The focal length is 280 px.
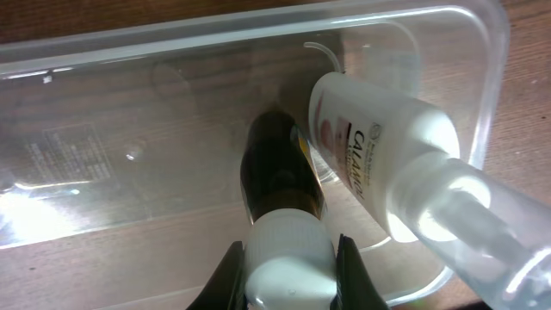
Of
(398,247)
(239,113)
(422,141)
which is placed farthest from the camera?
(398,247)

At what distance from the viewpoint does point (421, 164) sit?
0.09 meters

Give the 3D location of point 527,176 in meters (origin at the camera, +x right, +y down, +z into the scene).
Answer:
(0.232, 0.021, 0.253)

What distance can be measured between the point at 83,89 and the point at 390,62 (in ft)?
0.64

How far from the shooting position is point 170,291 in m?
0.24

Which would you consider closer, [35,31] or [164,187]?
[35,31]

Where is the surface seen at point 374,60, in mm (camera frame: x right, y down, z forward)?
(68, -63, 187)

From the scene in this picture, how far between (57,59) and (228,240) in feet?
0.55

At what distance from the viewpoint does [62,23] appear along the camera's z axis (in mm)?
151

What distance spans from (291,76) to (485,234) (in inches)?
5.46

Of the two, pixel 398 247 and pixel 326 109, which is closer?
pixel 326 109

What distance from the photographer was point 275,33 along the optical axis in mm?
170

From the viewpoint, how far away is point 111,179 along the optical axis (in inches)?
7.53

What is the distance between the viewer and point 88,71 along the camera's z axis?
0.532 feet

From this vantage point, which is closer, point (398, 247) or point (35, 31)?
point (35, 31)

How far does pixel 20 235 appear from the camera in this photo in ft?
0.65

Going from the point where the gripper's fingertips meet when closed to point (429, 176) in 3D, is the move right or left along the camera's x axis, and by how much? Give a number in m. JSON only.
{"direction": "right", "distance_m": 0.049}

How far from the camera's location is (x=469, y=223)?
7.5 cm

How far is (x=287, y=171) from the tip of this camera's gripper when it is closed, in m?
0.03

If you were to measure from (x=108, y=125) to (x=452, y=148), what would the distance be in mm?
186

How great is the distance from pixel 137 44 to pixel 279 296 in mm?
155

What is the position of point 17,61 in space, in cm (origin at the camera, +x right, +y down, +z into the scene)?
(-14.3, -5.2, 15.5)

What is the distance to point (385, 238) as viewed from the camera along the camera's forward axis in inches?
10.07

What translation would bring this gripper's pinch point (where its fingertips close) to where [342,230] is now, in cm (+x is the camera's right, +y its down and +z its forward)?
(6.1, 3.2, 14.9)

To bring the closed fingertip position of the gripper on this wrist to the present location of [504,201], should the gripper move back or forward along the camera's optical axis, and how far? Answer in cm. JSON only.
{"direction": "back", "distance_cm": 2.0}

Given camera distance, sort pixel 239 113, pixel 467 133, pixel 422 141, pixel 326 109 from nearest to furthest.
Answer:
1. pixel 422 141
2. pixel 326 109
3. pixel 239 113
4. pixel 467 133

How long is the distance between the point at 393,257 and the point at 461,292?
0.373 feet
